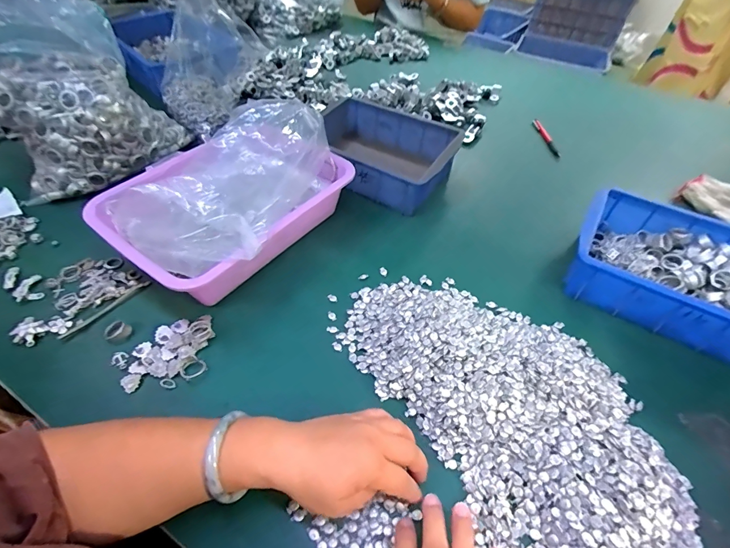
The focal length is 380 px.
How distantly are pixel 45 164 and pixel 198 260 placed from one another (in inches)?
13.51

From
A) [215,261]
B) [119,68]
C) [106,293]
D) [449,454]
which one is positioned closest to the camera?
[449,454]

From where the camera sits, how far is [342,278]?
510mm

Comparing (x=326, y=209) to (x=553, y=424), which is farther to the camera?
(x=326, y=209)

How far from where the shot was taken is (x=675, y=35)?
176.5 cm

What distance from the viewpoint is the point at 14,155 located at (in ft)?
2.131

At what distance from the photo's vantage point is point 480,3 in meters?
1.158

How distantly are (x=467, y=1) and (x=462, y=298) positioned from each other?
3.528 ft

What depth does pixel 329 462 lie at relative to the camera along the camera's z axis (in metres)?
0.293

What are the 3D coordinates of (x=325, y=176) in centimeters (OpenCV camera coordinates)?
(-5.8, -14.1, 55.0)

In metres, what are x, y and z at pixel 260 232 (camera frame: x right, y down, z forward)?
(-0.117, -0.047, 0.428)

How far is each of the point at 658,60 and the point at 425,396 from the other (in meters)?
2.324

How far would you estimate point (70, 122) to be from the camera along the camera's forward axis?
0.505m

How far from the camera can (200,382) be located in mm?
410

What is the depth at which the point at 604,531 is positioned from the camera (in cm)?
30.8

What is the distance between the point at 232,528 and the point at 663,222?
0.635 meters

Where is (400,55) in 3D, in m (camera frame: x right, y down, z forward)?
(0.090, -0.555, 0.970)

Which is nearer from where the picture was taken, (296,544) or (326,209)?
(296,544)

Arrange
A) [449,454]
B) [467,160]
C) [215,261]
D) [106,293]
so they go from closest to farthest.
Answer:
[449,454] < [215,261] < [106,293] < [467,160]

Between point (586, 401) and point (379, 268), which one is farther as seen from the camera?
point (379, 268)

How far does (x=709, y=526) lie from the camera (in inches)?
13.22

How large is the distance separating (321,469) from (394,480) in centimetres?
6.1

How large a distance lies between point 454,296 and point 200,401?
0.320 m
